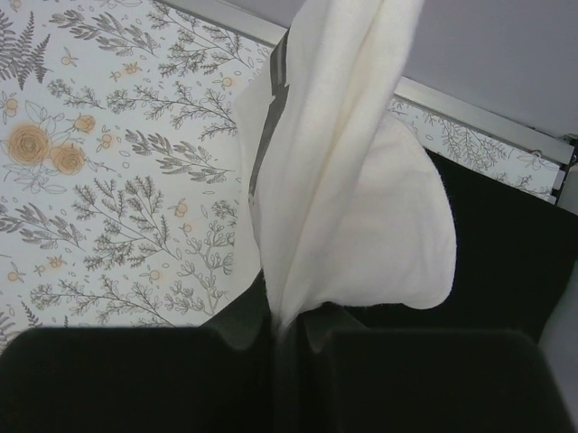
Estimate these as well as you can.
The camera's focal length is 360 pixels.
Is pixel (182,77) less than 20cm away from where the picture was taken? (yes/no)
no
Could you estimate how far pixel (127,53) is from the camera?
34.9cm
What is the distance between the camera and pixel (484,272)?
33.8cm
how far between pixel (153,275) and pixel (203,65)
21.3cm
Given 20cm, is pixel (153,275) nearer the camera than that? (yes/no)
no
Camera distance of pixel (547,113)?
34.5cm
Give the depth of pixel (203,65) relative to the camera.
35.2cm
